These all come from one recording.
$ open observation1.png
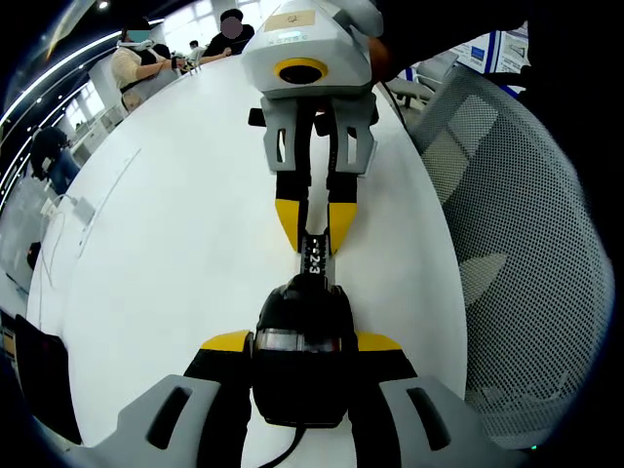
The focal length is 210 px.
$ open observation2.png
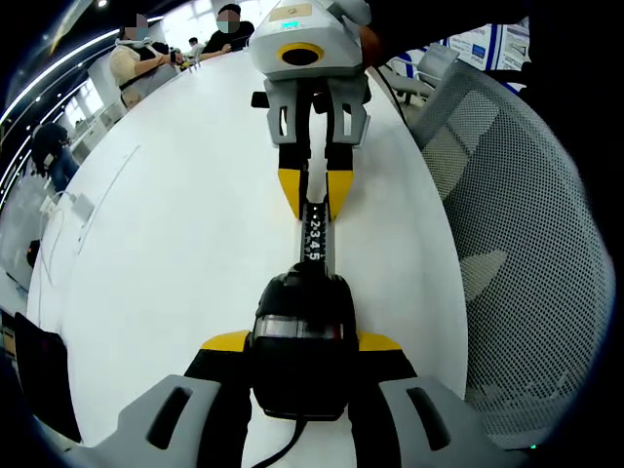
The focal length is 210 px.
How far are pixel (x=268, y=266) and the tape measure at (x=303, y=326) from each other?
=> 10.3 centimeters
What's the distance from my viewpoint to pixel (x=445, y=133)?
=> 22.5 centimeters
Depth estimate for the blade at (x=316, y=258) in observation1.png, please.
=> 17.8 centimeters
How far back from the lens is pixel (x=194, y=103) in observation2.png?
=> 41.9 centimeters
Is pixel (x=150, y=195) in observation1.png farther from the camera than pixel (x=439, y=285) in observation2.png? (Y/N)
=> Y
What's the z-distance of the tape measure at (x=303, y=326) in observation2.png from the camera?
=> 8.0 centimeters
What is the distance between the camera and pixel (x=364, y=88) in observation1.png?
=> 10.6 centimeters
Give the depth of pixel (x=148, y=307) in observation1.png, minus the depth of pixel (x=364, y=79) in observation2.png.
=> 4.1 centimeters
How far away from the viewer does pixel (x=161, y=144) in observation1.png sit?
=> 34.1 centimeters
